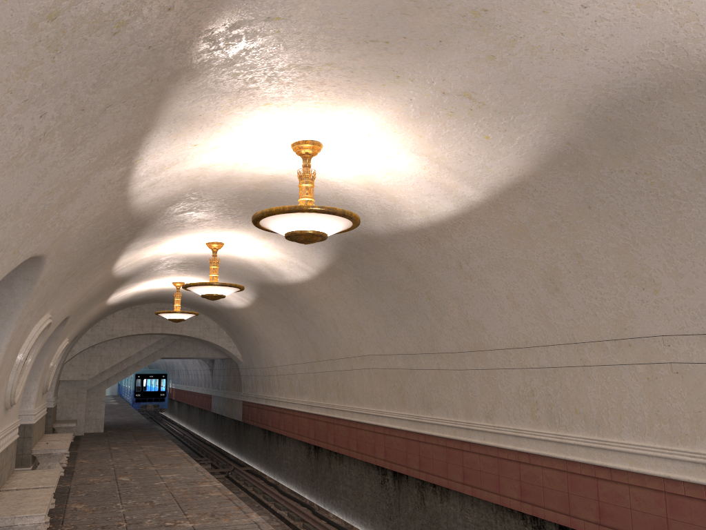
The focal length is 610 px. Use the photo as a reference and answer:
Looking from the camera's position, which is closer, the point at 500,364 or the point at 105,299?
the point at 500,364

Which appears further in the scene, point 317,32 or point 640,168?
point 640,168

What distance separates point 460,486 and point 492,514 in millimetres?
619

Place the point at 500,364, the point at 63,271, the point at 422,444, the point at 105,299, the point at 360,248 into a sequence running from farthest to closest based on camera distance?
the point at 105,299, the point at 422,444, the point at 360,248, the point at 500,364, the point at 63,271

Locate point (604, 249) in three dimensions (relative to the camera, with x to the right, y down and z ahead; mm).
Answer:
(2184, -134, 5300)

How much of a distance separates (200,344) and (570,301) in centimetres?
1747

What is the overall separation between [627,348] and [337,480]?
828cm

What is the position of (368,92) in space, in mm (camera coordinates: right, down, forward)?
(120, -1334, 4724)

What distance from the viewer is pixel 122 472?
1182cm

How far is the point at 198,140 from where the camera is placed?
5.04 metres

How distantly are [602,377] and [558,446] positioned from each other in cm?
104

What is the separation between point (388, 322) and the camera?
9567 millimetres

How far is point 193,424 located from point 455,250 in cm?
2620

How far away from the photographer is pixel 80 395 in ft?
62.6

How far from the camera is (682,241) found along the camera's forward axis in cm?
466

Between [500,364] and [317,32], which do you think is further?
[500,364]

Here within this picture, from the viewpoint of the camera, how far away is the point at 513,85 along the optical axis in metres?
4.35

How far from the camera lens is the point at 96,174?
4.36 metres

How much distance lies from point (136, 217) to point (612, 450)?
5454mm

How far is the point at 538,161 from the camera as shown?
5.06 m

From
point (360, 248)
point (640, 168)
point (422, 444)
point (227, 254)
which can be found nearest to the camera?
point (640, 168)

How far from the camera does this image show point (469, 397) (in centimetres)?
803

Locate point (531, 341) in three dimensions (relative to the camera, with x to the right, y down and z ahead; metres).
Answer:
(1.97, 0.84, 6.72)
